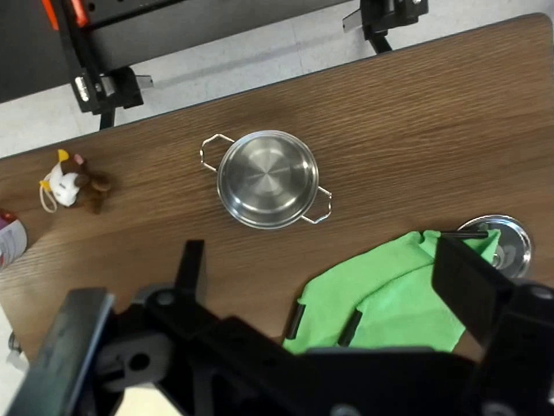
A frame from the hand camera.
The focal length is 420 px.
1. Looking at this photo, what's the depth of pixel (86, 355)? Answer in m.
0.087 m
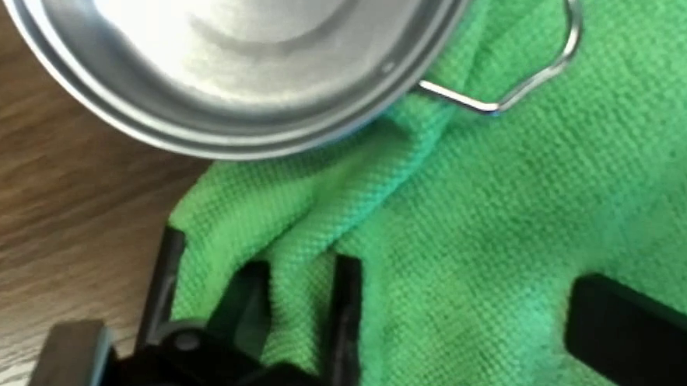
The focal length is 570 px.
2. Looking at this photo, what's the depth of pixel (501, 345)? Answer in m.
0.154 m
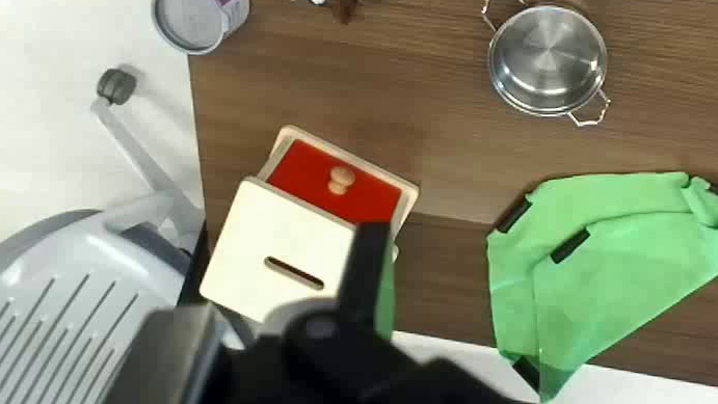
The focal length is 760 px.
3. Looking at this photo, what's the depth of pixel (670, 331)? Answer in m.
0.776 m
